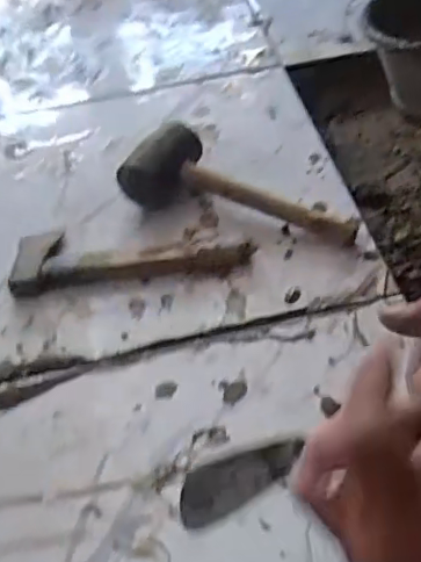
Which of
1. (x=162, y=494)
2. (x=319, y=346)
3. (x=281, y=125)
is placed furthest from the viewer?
(x=281, y=125)

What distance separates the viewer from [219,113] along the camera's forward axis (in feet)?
3.215

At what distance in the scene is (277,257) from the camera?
2.500 ft

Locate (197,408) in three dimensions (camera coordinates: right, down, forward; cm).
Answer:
(-1.2, 12.2, 63.3)

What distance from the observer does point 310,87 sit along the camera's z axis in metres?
1.076

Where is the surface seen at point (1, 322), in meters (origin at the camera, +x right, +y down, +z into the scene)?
(-0.229, 0.045, 0.737)

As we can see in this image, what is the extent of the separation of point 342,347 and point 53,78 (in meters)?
0.703

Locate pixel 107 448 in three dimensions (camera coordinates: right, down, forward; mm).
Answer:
(-96, 156, 620)

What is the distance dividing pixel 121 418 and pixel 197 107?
53.5 cm

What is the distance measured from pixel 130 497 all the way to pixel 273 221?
0.365m

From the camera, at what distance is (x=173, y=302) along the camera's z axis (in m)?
0.726

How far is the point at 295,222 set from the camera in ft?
2.596

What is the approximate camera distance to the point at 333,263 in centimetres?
74.3

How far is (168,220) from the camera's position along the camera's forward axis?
2.726ft

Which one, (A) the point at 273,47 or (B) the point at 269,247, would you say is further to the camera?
(A) the point at 273,47

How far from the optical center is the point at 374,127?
3.243ft

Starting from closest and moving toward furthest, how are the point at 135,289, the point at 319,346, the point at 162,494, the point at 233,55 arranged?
the point at 162,494 < the point at 319,346 < the point at 135,289 < the point at 233,55

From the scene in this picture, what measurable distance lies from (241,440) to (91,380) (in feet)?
0.563

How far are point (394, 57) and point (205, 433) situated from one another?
581mm

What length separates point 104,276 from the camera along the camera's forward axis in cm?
75.0

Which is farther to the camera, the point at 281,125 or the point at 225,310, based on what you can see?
the point at 281,125

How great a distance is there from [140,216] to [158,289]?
135 mm
